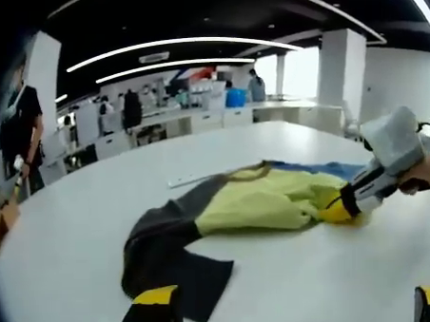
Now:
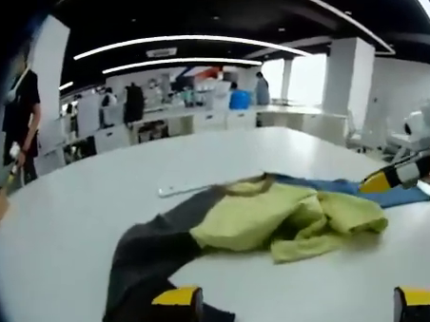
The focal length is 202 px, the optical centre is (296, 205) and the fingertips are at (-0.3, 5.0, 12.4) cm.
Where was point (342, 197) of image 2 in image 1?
[335, 177]
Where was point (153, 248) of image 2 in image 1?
[165, 232]
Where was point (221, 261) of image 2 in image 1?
[227, 238]
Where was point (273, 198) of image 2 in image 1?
[272, 182]
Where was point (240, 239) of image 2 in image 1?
[244, 220]
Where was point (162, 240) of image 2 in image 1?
[172, 225]
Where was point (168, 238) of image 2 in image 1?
[178, 223]
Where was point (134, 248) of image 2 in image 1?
[148, 232]
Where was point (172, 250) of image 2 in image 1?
[184, 230]
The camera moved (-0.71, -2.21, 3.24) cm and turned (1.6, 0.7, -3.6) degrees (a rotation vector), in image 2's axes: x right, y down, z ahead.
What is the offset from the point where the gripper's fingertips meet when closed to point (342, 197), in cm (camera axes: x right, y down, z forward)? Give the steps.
Same point in image 1: (335, 177)
Lens distortion: small
Corrected for the turn = (335, 177) rotated by (-1.6, -0.7, 3.6) degrees = (334, 185)
Shift in y = 185 - 197 = -12 px
Pixels from centre = 185 - 205 = -20 px
Depth = (focal length * move down - pixels from centre * move ahead) / shift = (202 * (-2.21) - (-20) * 3.24) / (-12) = (-446.42 - (-64.8)) / (-12) = -381.62 / (-12) = 31.8 cm
Right of the camera ≈ 7.4 cm
Down from the camera ≈ -1.3 cm
Offset = (right, down, depth) - fingertips = (7.4, -1.3, 31.8) - (-0.3, 5.0, 12.4) = (7.7, -6.3, 19.4) cm
Is that point where the fingertips would close? no
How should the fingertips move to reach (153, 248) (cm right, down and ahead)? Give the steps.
Same point in image 1: (165, 232)
Lens distortion: too large to triangulate
Depth ≈ 21.2 cm
Right of the camera ≈ -18.8 cm
Down from the camera ≈ 5.6 cm
Offset = (right, down, depth) - fingertips = (-18.8, 5.6, 21.2) - (-0.3, 5.0, 12.4) = (-18.5, 0.6, 8.8) cm
Is that point where the fingertips would close? no
